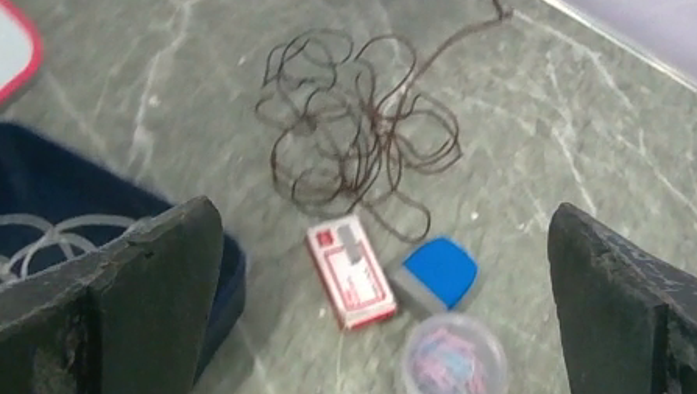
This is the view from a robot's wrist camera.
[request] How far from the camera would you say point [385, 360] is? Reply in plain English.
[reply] Maybe 43.0 cm.
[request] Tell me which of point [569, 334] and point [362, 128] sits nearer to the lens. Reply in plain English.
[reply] Should be point [569, 334].
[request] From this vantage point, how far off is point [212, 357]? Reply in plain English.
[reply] Looks like 41.9 cm.
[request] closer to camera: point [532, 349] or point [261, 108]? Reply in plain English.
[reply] The closer one is point [532, 349].
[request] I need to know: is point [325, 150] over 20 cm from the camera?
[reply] yes
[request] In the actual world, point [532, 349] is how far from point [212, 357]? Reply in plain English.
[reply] Around 20.3 cm, point to point.
